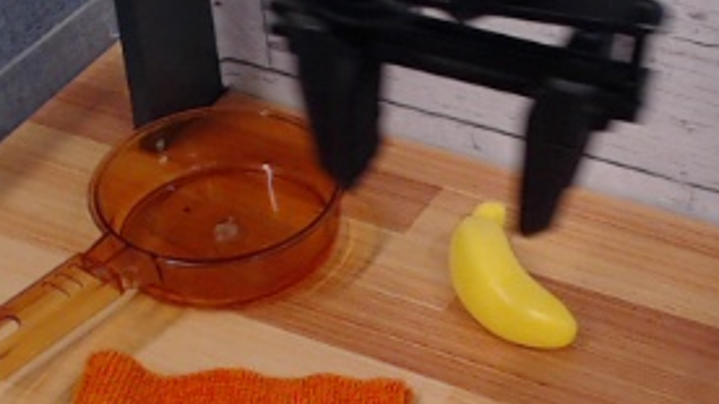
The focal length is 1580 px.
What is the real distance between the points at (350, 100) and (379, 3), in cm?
2.7
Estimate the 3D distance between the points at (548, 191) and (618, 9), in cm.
5.1
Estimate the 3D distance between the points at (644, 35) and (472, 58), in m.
0.046
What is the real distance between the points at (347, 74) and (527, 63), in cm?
4.7
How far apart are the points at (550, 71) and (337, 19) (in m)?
0.056
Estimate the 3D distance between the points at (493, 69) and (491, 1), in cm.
2.3
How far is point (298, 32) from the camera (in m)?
0.402
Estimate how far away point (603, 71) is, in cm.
39.3
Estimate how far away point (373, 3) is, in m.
0.410
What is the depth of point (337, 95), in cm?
41.0
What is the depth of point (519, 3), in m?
0.381
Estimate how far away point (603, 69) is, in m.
0.392
